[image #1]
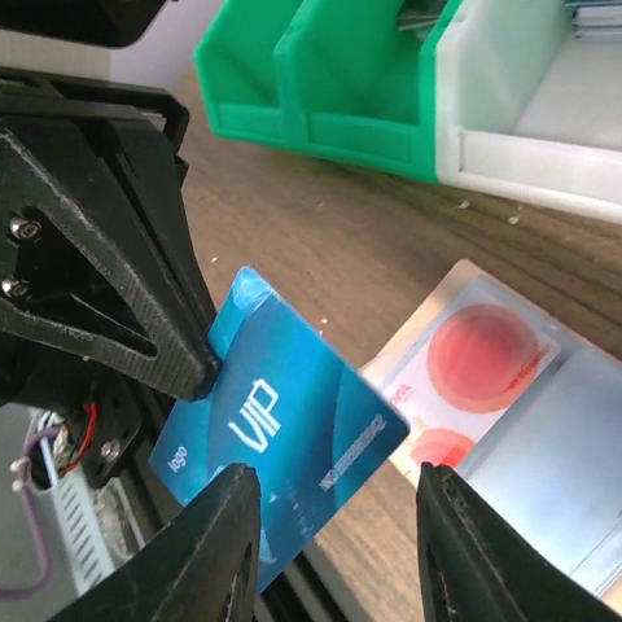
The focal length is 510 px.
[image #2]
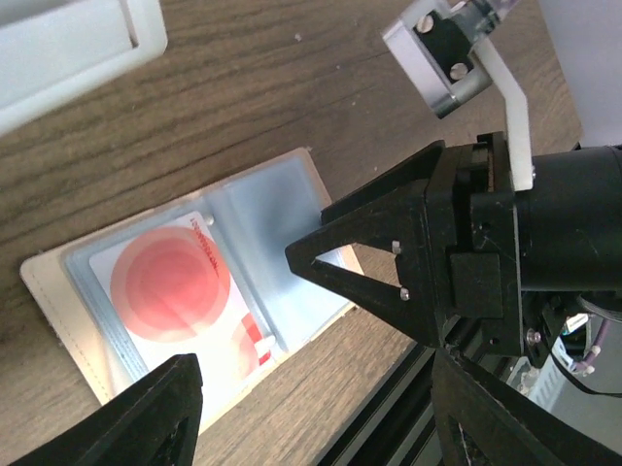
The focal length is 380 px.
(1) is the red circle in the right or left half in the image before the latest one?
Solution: right
